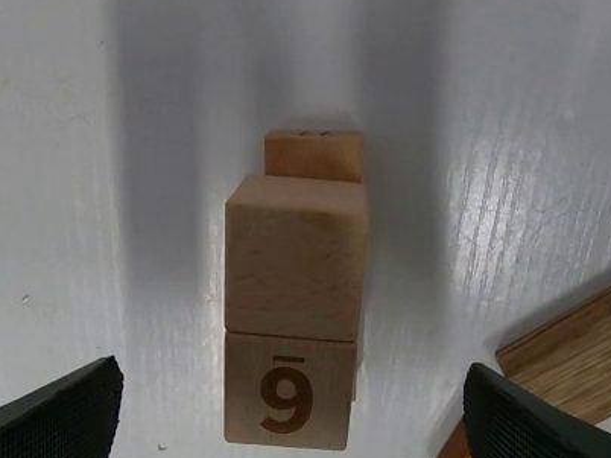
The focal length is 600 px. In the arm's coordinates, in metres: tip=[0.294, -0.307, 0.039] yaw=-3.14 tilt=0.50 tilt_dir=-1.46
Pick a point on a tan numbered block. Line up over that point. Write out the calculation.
Tan numbered block: pixel (286, 387)
Spot straight below the gripper: (288, 371)
Error right in the picture ≈ 0.001 m
Error up in the picture ≈ 0.002 m
Picture right, in the arm's axes = (cos(yaw), sin(yaw)) = (cos(-3.14), sin(-3.14)) = (-1.000, -0.002)
Picture up, in the arm's axes = (-sin(yaw), cos(yaw)) = (0.002, -1.000)
Move = error right · picture right + error up · picture up = 0.001 · (-1.000, -0.002) + 0.002 · (0.002, -1.000) = (-0.001, -0.002) m
Target = tip + move = (0.294, -0.307) + (-0.001, -0.002) = (0.293, -0.309) m
Length of the move = √((-0.001)² + (-0.002)²) = 0.002 m
Lined up to begin with (within 0.02 m)? 0.002 < 0.02, so yes
